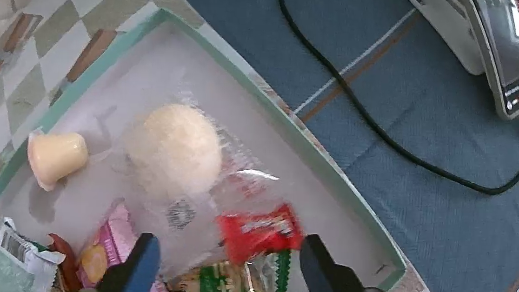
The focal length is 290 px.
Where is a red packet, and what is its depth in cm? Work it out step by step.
Pixel: (249, 235)
Edge pixels: (223, 241), (298, 222)
Size in the image = sqrt((298 - 223)^2 + (241 - 222)^2) = 77 px
True size: about 3.9 cm
Depth = focal length * true size / size in the image = 290 * 3.9 / 77 = 14.7 cm
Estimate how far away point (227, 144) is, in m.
0.177
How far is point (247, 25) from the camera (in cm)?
19.8
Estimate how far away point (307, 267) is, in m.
0.100
